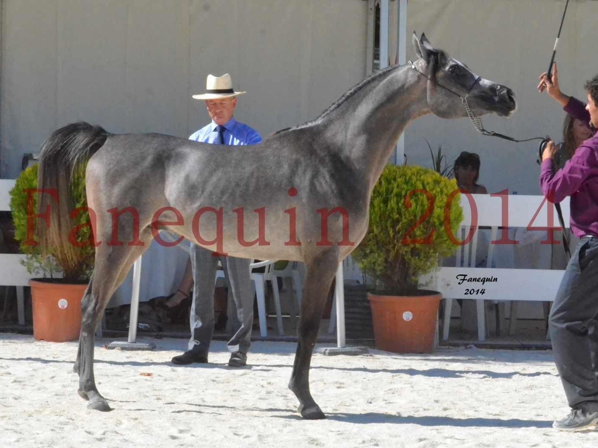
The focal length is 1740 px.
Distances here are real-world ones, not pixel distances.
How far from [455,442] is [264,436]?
3.08 feet

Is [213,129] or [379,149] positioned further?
[213,129]

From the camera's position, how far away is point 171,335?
14865 millimetres

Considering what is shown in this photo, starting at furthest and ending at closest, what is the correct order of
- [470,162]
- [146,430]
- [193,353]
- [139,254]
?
[470,162]
[193,353]
[139,254]
[146,430]

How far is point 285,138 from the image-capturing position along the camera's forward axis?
9.95 metres

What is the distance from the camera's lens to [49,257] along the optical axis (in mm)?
14111

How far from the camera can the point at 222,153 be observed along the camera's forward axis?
9994 mm

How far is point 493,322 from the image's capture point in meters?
16.9

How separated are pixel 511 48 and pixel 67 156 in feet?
28.4

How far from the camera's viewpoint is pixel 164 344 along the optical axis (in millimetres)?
14083

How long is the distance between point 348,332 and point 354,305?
0.23 m

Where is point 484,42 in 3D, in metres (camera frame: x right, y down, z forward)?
(1.92, -1.89, 18.04)

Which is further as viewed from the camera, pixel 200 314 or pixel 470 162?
pixel 470 162

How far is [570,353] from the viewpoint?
8.75 metres

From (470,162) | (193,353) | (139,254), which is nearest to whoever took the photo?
(139,254)

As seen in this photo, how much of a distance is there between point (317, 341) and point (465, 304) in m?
2.02

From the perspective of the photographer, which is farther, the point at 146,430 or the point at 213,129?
the point at 213,129

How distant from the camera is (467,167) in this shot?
54.5 feet

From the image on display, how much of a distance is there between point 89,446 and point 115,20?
34.2 feet

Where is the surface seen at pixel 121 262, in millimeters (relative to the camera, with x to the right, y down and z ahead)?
(-1008, 217, 9880)

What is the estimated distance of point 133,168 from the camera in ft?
32.5

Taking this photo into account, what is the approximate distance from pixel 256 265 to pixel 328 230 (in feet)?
14.7

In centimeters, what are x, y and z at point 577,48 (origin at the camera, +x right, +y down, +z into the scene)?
(290, -183, 1810)
